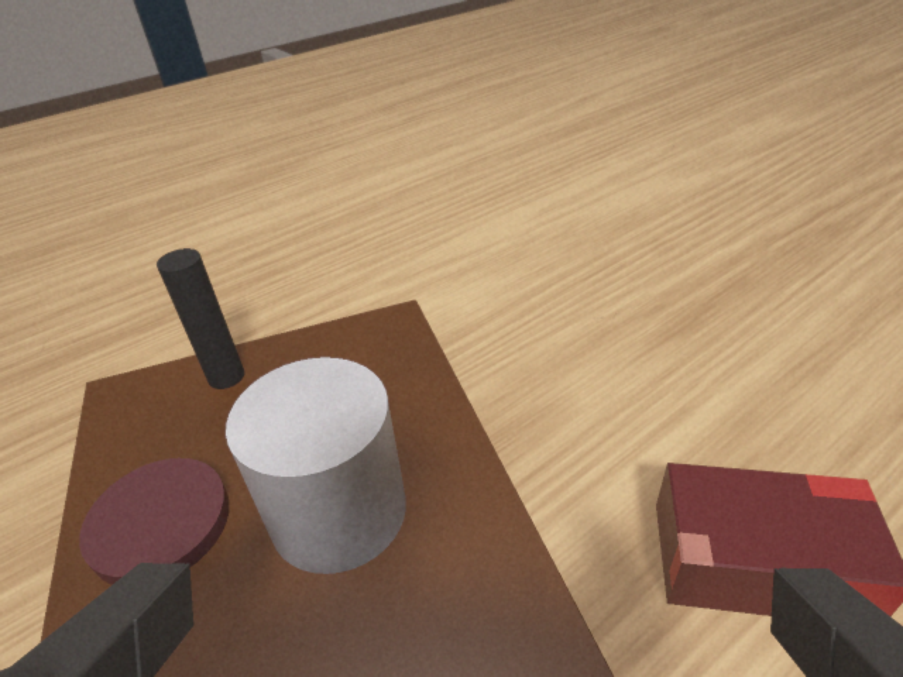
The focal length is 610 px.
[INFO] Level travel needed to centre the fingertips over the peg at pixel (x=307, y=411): 9.2 cm
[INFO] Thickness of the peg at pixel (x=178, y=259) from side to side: 1.7 cm
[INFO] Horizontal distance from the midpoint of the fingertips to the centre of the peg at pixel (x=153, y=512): 13.8 cm
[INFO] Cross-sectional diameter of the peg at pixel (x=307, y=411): 5.0 cm
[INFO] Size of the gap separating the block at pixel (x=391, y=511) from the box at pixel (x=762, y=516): 3.5 cm
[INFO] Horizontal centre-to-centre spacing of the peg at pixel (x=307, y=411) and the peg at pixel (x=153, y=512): 6.6 cm
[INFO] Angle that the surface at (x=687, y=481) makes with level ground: 0 degrees
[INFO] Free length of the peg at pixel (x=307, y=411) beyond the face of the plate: 5.3 cm
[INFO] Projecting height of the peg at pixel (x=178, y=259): 6.5 cm
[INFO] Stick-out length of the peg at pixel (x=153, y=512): 0.7 cm
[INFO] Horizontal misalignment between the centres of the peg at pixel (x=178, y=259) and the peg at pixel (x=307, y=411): 9.9 cm
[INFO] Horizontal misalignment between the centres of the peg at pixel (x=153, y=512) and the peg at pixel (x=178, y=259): 7.9 cm
